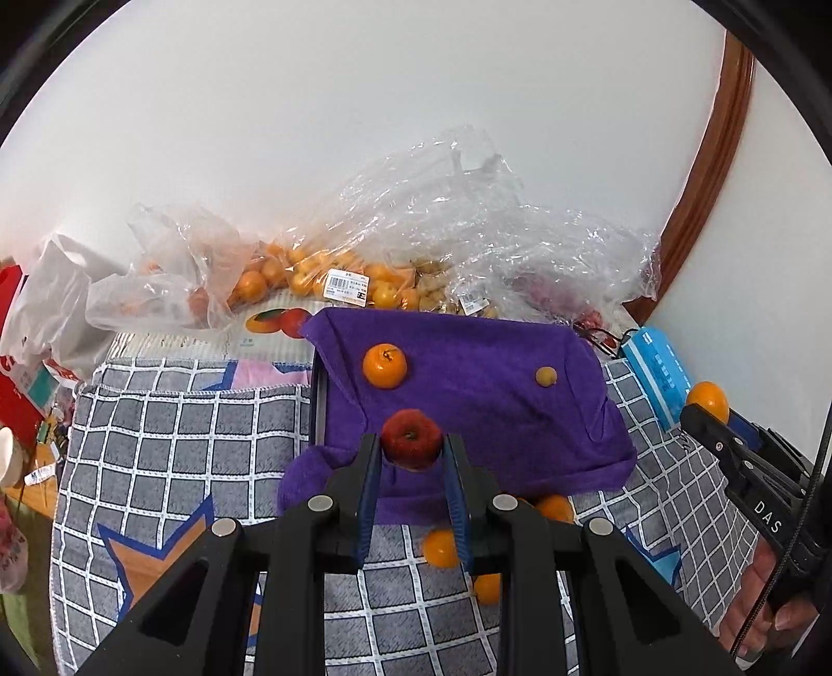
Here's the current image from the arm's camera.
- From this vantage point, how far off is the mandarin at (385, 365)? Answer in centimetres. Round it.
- About 29 centimetres from the camera.
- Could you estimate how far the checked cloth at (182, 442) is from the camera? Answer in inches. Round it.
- About 9 inches.
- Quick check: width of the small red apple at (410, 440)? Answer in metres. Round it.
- It's about 0.02 metres across.
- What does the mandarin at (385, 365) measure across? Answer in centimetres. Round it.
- Approximately 4 centimetres.
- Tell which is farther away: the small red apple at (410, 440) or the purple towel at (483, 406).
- The purple towel is further away.
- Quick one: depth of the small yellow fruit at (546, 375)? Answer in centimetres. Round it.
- 35 centimetres or so.
